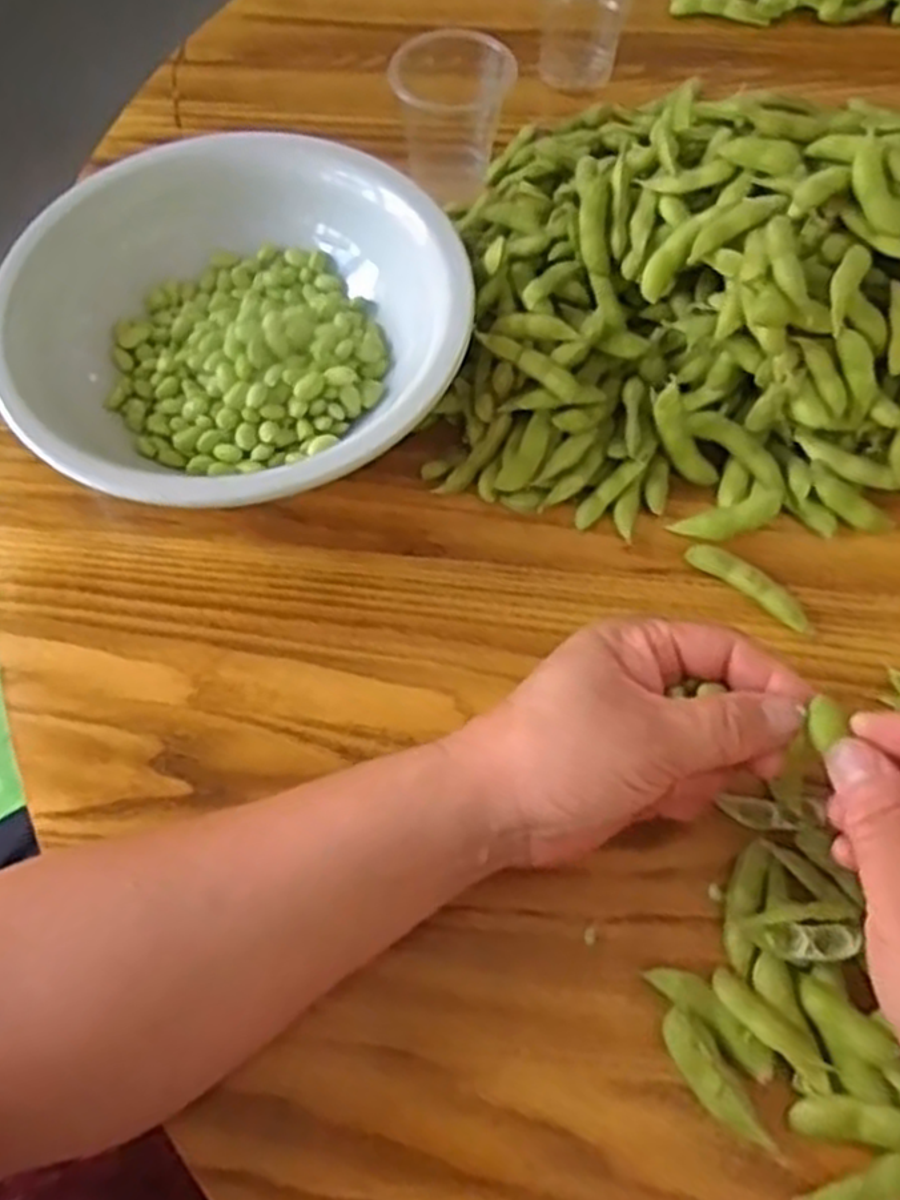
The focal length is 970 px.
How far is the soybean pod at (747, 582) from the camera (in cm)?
41.9
